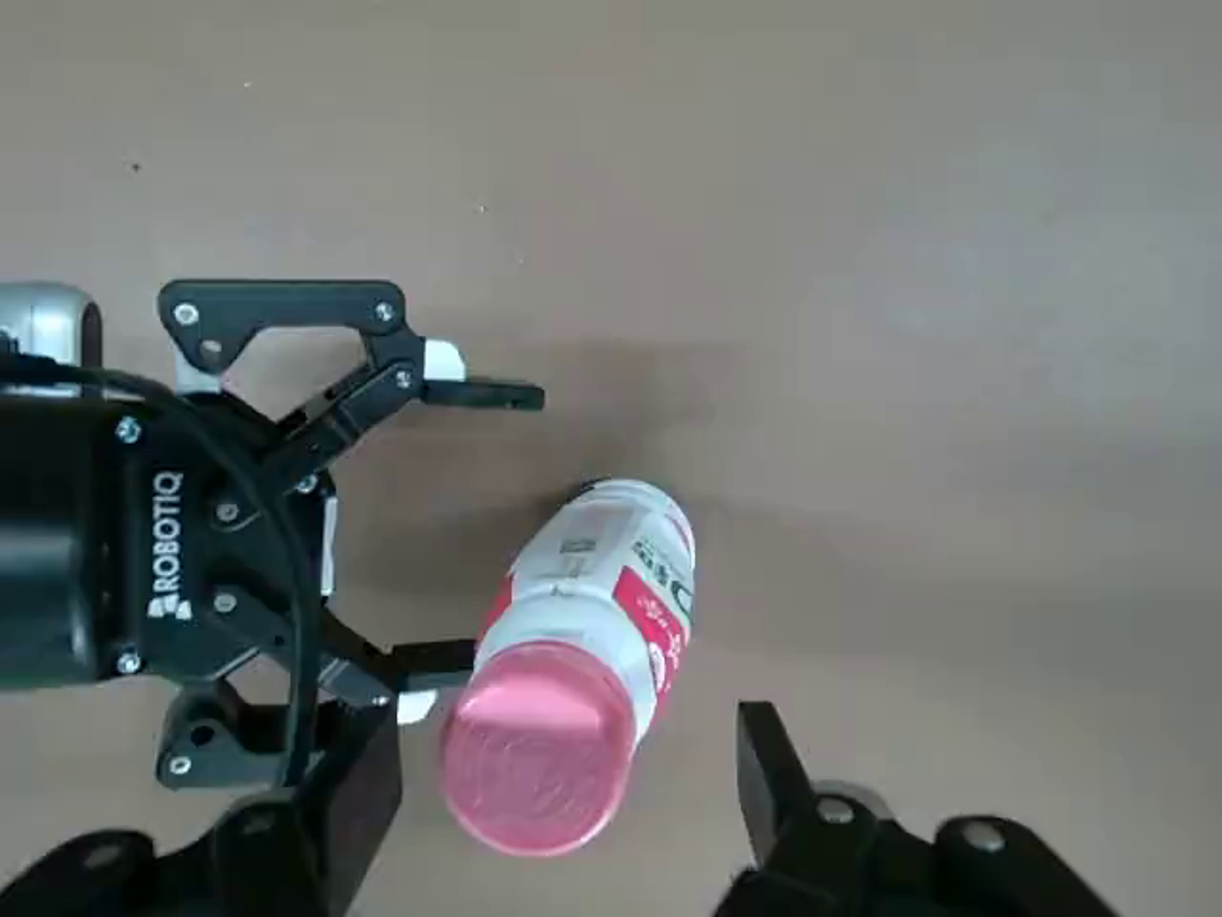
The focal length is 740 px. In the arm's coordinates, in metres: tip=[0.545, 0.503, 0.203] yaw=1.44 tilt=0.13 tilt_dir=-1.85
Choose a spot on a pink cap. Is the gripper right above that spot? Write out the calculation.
Pink cap: at (533, 749)
Spot straight below the gripper: (573, 720)
Gap right in the picture ≈ -0.006 m
Gap up in the picture ≈ -0.001 m
Picture right, in the arm's axes = (cos(yaw), sin(yaw)) = (cos(1.44), sin(1.44)) = (0.130, 0.991)
Picture up, in the arm's axes = (-sin(yaw), cos(yaw)) = (-0.991, 0.130)
Move = gap right · picture right + gap up · picture up = -0.006 · (0.130, 0.991) + (-0.001) · (-0.991, 0.130) = (0.000, -0.006) m
Goal = tip + move = (0.545, 0.503) + (0.000, -0.006) = (0.545, 0.497) m
Length of the move = √(0.000² + (-0.006)²) = 0.006 m
Lined up (within 0.02 m)? 0.006 < 0.02, so yes
